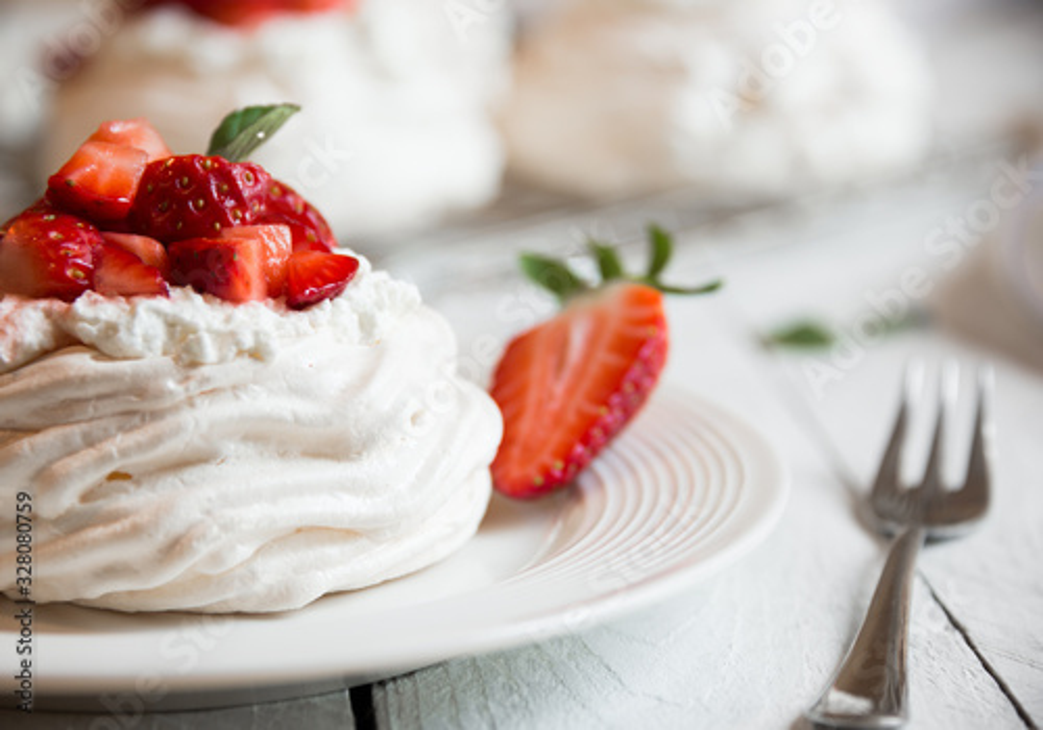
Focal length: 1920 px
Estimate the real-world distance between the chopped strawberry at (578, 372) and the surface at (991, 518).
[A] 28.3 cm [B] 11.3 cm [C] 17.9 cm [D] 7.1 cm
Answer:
D
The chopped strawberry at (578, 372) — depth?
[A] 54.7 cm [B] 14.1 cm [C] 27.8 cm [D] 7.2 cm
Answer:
C
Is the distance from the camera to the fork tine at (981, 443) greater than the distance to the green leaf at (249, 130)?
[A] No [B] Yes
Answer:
B
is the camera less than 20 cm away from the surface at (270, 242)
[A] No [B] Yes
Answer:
A
